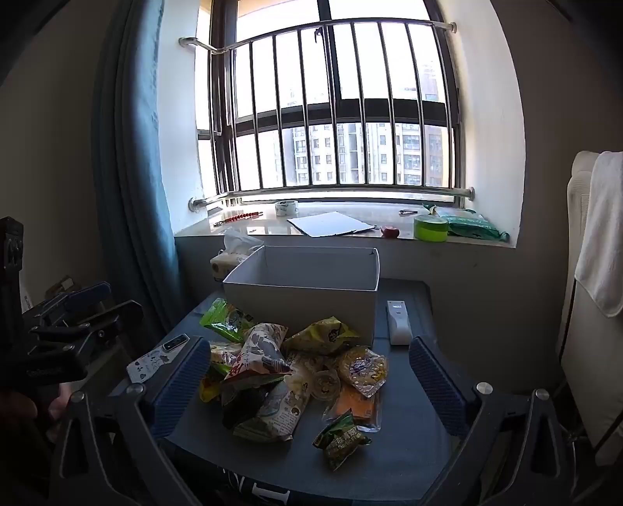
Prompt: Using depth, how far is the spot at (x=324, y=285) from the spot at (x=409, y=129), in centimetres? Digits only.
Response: 77.9

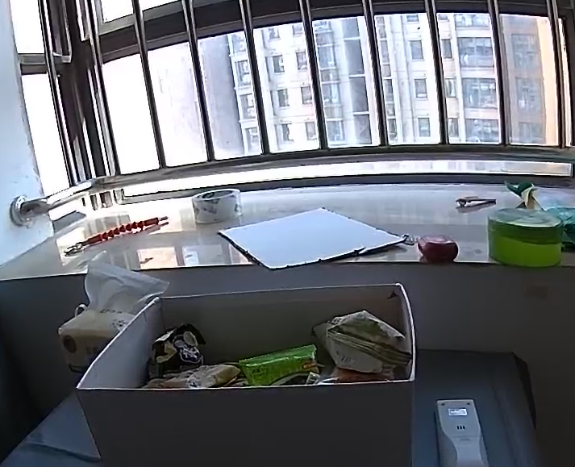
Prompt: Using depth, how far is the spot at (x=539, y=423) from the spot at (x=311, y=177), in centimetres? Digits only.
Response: 75.5

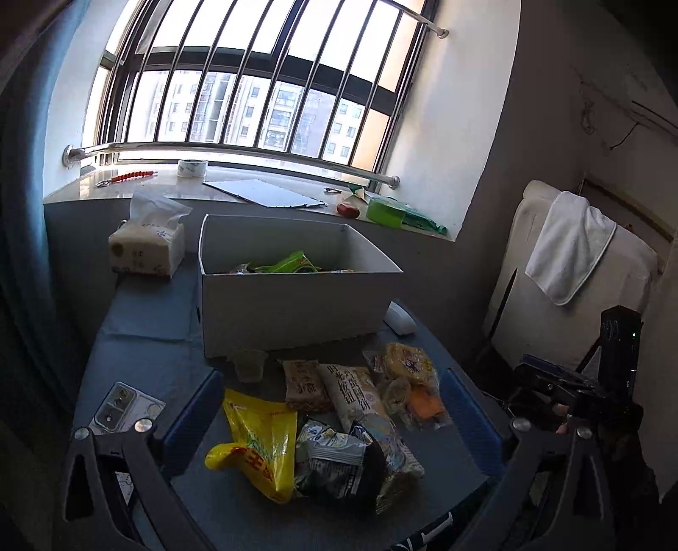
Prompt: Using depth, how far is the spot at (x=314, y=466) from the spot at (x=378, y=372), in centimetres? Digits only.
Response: 16.6

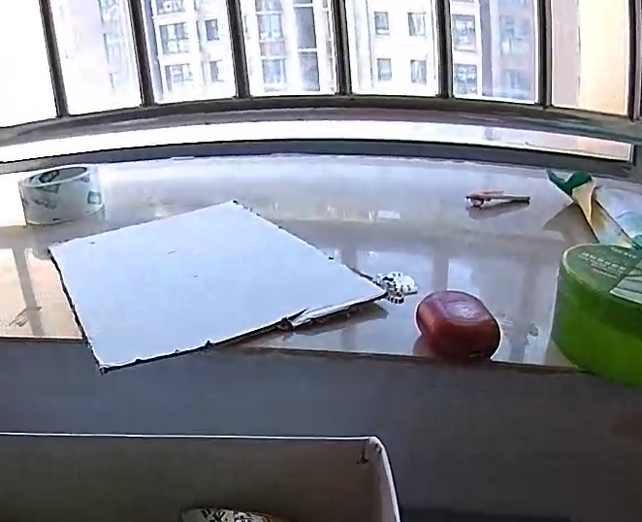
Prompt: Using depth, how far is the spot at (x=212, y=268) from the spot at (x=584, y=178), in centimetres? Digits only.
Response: 44.9

